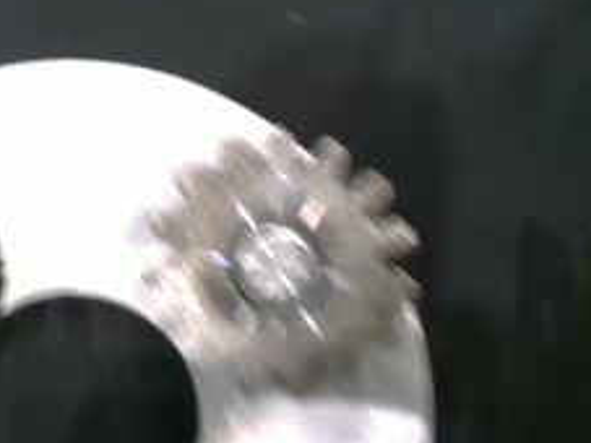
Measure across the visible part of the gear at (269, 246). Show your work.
Real size ≈ 4.0 cm
Endpoints: (190, 167), (365, 342)
Apparent size = √((365 - 190)² + (342 - 167)²) = 247 px
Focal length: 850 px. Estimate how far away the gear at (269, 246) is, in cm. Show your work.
Distance from the camera = focal length · real size / apparent size = 850 · 4.0 / 247 = 13.8 cm
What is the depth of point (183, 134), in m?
0.156
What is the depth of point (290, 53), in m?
0.159
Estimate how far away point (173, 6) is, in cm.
16.0
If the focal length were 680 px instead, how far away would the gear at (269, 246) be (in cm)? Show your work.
Distance from the camera = focal length · real size / apparent size = 680 · 4.0 / 247 = 11.0 cm
